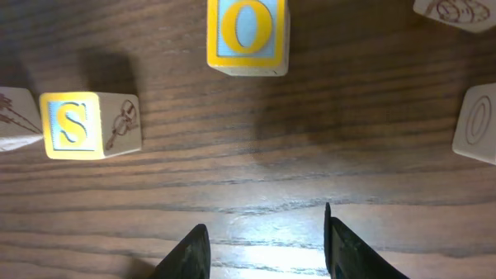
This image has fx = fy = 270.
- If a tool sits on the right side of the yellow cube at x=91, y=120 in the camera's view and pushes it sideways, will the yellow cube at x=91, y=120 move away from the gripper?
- yes
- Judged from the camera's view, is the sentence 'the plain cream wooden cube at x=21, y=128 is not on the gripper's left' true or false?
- false
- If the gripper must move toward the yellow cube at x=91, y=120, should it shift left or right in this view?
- left
